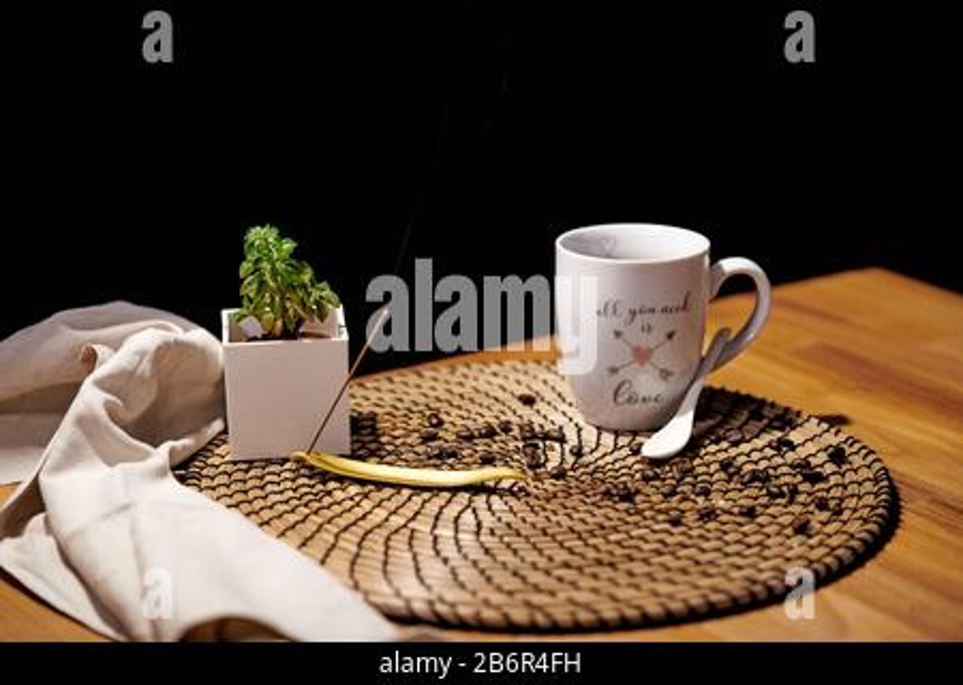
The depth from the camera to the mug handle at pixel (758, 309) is 126 cm.
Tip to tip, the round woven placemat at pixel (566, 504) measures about 36 cm.
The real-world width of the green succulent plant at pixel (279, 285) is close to 6 cm.
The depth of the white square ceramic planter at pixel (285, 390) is 118 cm.
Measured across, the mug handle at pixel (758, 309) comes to 3 cm.
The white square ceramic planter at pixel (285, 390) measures 6 cm across.
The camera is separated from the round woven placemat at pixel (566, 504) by 115 cm.
